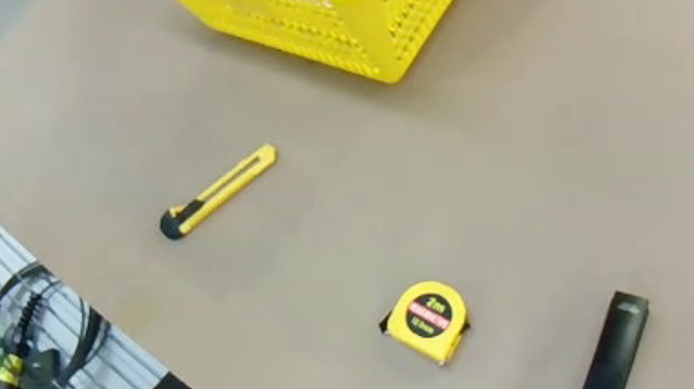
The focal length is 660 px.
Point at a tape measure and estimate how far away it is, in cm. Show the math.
Location: (428, 320)
Endpoints: (399, 300), (461, 335)
Size in the image = √((461 - 399)² + (335 - 300)²) = 71 px
Actual size ≈ 6.0 cm
Depth = focal length × actual size / size in the image = 660 × 6.0 / 71 = 55.8 cm
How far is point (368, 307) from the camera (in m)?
0.58
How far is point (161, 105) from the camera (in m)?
0.76
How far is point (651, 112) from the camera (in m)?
0.56
